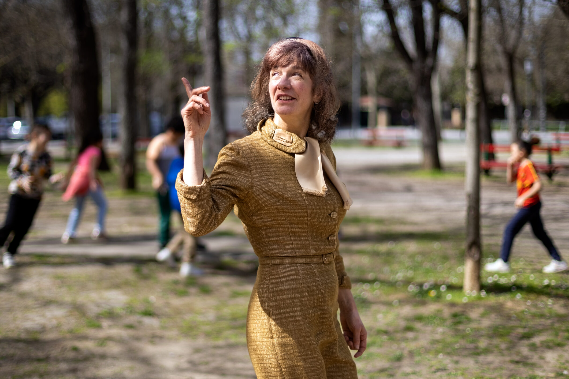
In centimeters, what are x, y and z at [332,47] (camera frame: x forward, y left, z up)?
(4127, -297, 879)

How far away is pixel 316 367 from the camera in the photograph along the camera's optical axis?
90.3 inches

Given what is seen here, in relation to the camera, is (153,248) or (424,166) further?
(424,166)

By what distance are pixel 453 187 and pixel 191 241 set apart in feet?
30.5

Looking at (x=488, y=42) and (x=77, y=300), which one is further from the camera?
(x=488, y=42)

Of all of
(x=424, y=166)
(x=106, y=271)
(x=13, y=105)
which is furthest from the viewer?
(x=13, y=105)

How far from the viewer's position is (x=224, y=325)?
6530 mm

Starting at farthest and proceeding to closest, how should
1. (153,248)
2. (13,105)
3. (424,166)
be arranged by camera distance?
1. (13,105)
2. (424,166)
3. (153,248)

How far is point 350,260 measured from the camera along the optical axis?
8871 millimetres

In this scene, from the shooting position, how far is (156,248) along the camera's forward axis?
31.7 feet

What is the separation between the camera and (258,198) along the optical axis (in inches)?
89.6

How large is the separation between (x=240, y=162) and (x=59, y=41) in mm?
31007

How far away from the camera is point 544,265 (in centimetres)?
771

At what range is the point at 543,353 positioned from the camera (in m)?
5.16

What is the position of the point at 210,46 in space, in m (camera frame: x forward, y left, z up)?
(12.69, 1.40, 2.71)

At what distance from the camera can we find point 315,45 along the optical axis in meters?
2.48

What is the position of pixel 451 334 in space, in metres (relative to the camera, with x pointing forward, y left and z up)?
(5.84, -1.46, -1.27)

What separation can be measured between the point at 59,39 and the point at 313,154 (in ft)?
102

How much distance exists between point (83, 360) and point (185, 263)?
2908 millimetres

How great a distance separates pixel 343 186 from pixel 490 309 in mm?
4361

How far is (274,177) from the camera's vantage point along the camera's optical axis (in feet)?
7.56

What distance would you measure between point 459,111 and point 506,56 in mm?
43953

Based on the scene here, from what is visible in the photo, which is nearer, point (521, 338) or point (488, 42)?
point (521, 338)
